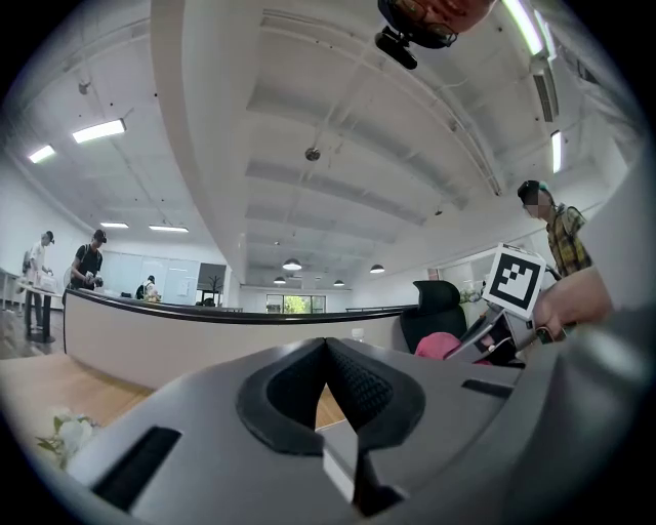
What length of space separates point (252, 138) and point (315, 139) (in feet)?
4.203

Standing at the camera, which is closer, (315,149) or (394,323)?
(394,323)

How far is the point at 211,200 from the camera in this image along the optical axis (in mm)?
1557

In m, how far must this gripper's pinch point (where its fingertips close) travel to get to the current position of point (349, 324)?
0.484

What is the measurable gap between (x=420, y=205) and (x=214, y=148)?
4.763 meters

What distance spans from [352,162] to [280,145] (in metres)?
1.384

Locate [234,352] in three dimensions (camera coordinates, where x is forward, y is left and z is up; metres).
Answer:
(0.382, 0.264, -0.262)

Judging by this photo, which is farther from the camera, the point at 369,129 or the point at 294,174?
the point at 294,174

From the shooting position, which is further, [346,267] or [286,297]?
[346,267]

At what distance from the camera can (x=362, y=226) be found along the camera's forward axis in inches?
190.56

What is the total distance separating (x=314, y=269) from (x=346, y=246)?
1.713m

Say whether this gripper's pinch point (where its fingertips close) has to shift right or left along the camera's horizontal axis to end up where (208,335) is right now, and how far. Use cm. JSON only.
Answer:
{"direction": "left", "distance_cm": 34.4}

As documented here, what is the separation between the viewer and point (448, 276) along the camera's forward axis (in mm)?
4811

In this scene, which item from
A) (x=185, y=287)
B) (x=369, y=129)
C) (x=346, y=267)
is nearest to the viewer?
(x=369, y=129)

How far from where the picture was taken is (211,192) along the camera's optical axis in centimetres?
148.8

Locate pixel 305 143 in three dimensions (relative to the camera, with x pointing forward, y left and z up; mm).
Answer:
(2282, 311, 2097)

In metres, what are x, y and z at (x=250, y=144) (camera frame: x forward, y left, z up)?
(2.186, 1.296, 2.119)

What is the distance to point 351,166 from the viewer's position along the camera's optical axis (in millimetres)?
2801

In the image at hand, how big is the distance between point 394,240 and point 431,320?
5514 millimetres

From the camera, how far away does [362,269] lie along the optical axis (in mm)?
6617

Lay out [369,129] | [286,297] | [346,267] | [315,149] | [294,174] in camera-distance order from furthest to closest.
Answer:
[346,267] > [286,297] > [294,174] > [369,129] > [315,149]

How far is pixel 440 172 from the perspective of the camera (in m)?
2.649

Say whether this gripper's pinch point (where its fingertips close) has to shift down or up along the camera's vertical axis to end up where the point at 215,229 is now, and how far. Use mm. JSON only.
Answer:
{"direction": "up", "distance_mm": 580}

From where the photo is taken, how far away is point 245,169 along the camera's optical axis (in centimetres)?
263.5

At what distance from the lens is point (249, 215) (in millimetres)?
3848

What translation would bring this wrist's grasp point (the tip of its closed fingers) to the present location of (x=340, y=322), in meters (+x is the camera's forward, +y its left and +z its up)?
(0.433, -0.054, -0.163)

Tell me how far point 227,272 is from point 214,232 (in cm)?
249.8
